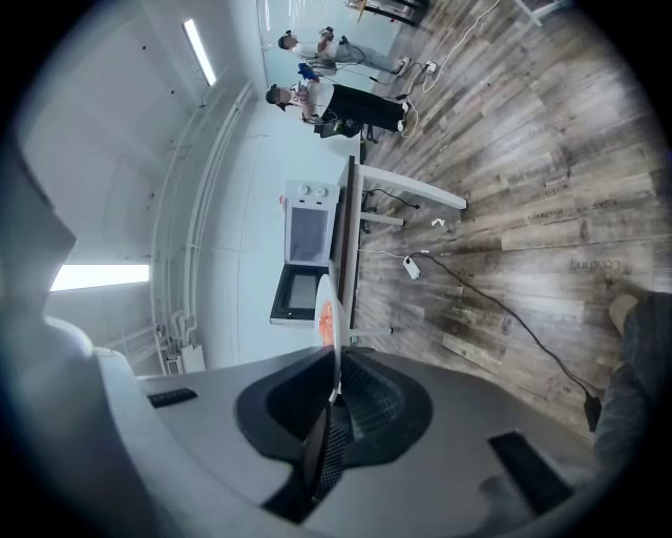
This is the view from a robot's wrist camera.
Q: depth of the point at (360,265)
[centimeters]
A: 258.6 cm
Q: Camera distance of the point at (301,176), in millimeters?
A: 2608 mm
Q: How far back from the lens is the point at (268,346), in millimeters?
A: 2472 mm
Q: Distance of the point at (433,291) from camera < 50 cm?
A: nope
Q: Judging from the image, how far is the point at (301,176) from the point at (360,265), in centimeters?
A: 191.5 cm
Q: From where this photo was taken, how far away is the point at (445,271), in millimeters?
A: 916 mm
